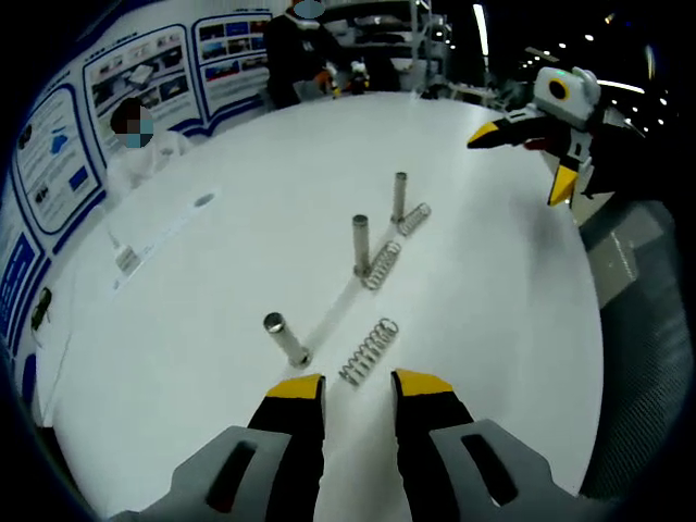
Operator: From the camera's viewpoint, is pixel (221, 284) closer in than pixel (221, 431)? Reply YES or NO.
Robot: NO.
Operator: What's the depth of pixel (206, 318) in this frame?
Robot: About 17.9 centimetres.
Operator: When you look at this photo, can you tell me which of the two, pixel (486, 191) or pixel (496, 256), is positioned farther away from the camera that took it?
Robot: Pixel (486, 191).
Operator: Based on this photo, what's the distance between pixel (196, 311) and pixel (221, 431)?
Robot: About 11.7 centimetres.
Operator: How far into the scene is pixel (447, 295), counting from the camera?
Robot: About 18.4 centimetres.
